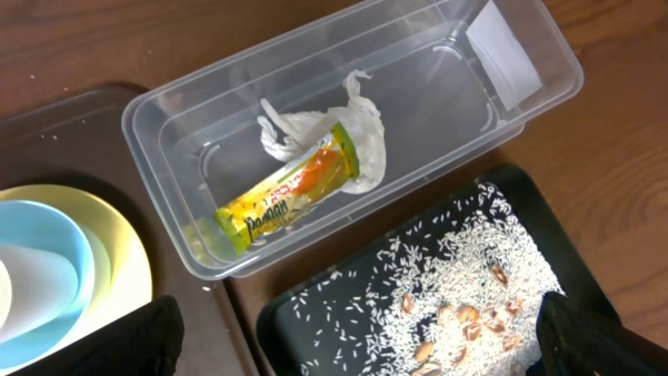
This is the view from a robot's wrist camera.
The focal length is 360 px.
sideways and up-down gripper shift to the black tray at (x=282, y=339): 6.2 cm to the left and 17.5 cm down.
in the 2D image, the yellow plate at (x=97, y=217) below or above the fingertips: Above.
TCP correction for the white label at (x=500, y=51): 13.6 cm to the right and 5.3 cm up.
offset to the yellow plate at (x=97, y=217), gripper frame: 21.4 cm to the left, 7.0 cm down and 19.0 cm forward.
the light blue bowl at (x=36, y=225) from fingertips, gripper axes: 23.8 cm to the left, 6.1 cm down and 16.0 cm forward.
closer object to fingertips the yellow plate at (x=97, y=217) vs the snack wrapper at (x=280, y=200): The snack wrapper.
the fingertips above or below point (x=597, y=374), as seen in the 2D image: Above.
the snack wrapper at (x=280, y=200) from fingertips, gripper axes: 6.2 cm to the left, 6.1 cm down and 20.5 cm forward.
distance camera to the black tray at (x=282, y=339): 31.5 cm.
